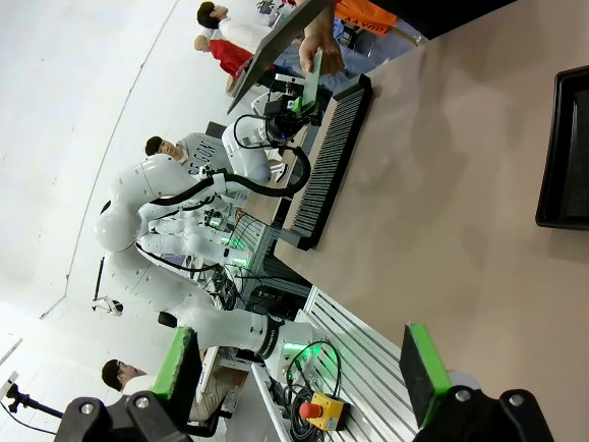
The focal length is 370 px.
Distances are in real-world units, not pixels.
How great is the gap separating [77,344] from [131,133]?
9.299ft

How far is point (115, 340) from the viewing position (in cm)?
428.7

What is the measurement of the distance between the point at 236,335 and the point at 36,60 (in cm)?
512.3

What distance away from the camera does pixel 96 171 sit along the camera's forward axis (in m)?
4.452

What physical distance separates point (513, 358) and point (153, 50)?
5250mm

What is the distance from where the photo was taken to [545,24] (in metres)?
0.385

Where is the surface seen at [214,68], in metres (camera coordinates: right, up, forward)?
(-1.111, 2.121, 4.717)

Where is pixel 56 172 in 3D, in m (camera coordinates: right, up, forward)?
(-3.251, 0.676, 4.246)

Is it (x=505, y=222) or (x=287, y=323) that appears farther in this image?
(x=287, y=323)

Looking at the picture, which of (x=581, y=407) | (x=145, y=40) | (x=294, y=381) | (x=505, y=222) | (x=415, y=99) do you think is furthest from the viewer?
(x=145, y=40)

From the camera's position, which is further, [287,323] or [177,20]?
[177,20]

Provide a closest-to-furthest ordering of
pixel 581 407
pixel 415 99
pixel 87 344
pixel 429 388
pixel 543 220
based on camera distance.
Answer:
pixel 429 388, pixel 581 407, pixel 543 220, pixel 415 99, pixel 87 344

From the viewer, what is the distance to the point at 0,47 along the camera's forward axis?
3.563 m

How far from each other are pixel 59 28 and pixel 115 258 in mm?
5000

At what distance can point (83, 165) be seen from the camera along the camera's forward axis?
14.360 feet

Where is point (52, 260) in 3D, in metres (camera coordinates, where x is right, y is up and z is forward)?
(-3.470, -0.549, 4.433)

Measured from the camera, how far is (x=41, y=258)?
436.5 cm

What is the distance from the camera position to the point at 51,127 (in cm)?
410.4

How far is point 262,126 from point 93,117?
14.757 feet

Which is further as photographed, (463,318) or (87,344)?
(87,344)

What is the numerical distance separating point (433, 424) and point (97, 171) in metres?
5.204

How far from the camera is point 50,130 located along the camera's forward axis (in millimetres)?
4107

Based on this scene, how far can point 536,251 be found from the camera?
0.334 m
